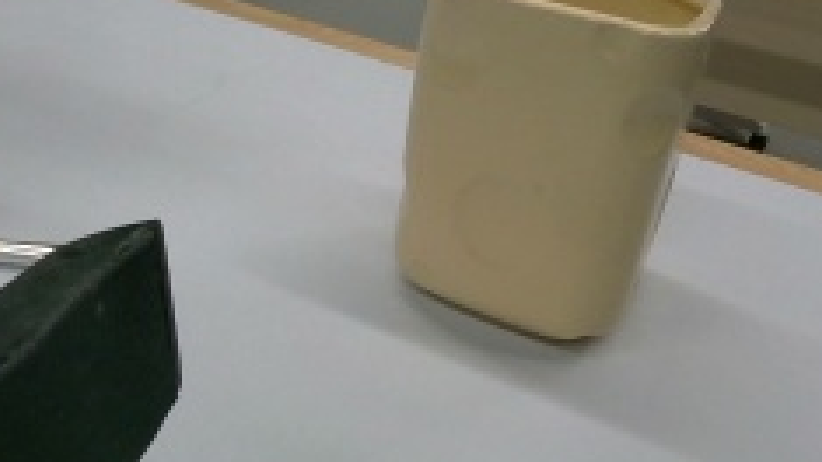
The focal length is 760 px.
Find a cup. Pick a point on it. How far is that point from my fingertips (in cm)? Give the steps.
Where the fingertips would meet: at (527, 243), depth ≈ 11.2 cm
Cup: at (564, 47), depth ≈ 20.3 cm
Ahead = object depth − fingertip depth = 20.3 − 11.2 = 9.1 cm
Right of the fingertips ≈ 1.7 cm
Down from the fingertips ≈ -4.7 cm
Total distance = √(ahead² + right² + down²) = √(9.1² + 1.7² + (-4.7)²) = 10.4 cm
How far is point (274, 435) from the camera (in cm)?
19.8
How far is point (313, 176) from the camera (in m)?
0.332
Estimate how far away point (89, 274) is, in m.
0.071
